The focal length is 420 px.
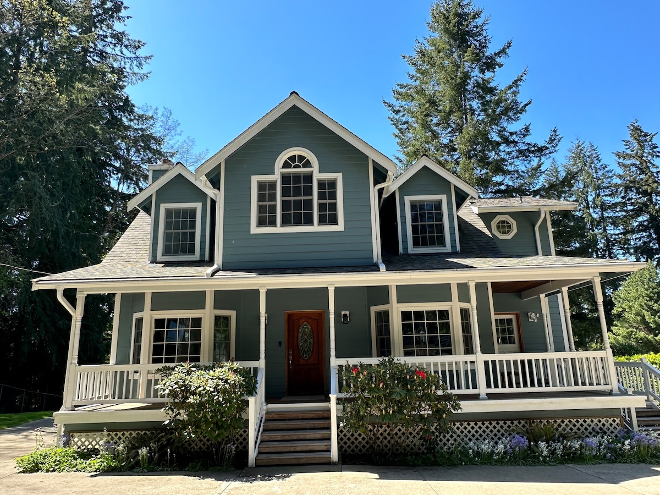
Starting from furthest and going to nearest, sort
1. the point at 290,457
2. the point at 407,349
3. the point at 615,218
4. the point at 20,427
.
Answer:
the point at 615,218 > the point at 20,427 > the point at 407,349 > the point at 290,457

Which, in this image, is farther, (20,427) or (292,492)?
(20,427)

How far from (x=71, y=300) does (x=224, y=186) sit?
43.1 ft

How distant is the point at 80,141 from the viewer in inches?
790

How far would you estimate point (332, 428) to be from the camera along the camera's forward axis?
7613 millimetres

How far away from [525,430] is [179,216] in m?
9.60

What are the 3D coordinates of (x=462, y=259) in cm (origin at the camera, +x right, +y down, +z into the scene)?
(319, 28, 1021)

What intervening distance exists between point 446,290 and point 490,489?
16.2ft

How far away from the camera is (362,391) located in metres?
7.62

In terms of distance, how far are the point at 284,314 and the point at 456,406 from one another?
184 inches

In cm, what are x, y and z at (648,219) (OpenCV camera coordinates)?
(2372, -211, 3159)

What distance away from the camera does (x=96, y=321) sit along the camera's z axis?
1992 cm

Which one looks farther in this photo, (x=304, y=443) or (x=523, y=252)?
(x=523, y=252)

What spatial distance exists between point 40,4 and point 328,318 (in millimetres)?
18377

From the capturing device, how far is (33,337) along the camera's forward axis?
17.6m

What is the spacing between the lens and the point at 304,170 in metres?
10.6

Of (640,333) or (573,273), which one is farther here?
(640,333)

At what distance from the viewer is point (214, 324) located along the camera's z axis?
33.1 ft

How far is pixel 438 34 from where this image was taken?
26094 mm

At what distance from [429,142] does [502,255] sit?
606 inches

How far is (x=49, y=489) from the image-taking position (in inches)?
248

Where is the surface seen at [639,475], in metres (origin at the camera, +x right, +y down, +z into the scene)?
(4.81, 3.54, 6.59)

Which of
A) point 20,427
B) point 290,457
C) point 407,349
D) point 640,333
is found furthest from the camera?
point 640,333
